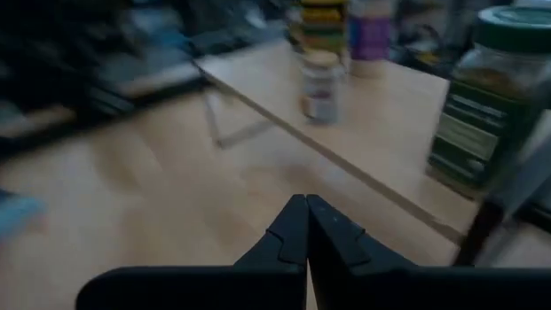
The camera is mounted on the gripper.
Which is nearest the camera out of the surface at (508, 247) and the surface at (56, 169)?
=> the surface at (508, 247)
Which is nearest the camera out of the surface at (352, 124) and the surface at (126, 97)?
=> the surface at (352, 124)
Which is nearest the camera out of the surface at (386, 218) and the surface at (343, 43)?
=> the surface at (343, 43)
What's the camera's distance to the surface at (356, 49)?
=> approx. 33.5cm
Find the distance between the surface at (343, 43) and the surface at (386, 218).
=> approx. 21.9cm
